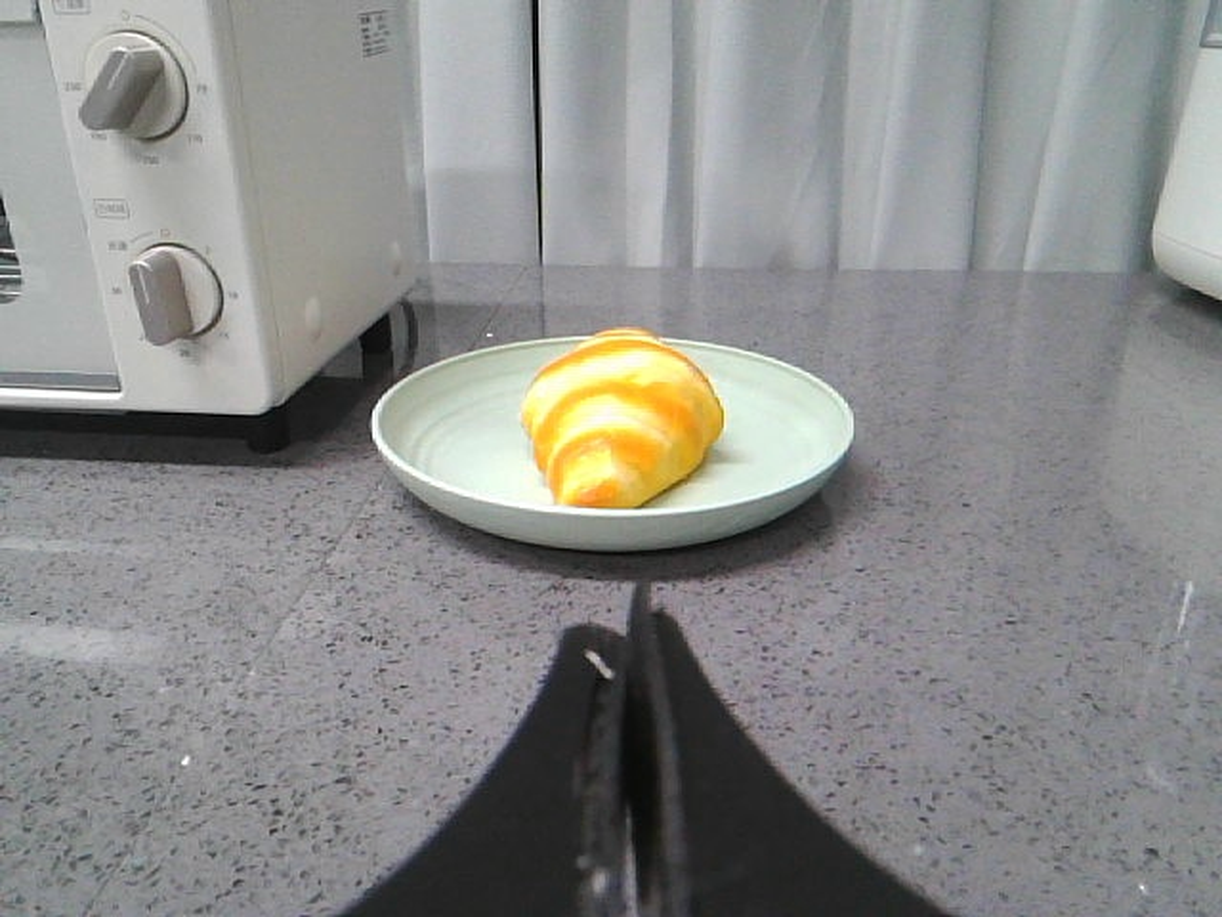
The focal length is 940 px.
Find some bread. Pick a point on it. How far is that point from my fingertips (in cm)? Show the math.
Where the fingertips would meet: at (629, 694), depth ≈ 11.7 cm
Bread: at (621, 415), depth ≈ 35.5 cm
Ahead = object depth - fingertip depth = 35.5 - 11.7 = 23.8 cm
Right of the fingertips ≈ 0.3 cm
Down from the fingertips ≈ -4.0 cm
Total distance = sqrt(ahead^2 + right^2 + down^2) = sqrt(23.8^2 + 0.3^2 + (-4.0)^2) = 24.1 cm
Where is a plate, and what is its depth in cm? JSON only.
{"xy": [451, 438], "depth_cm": 41.4}
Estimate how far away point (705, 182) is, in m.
0.722
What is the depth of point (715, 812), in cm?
7.3
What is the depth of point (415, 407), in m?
0.417
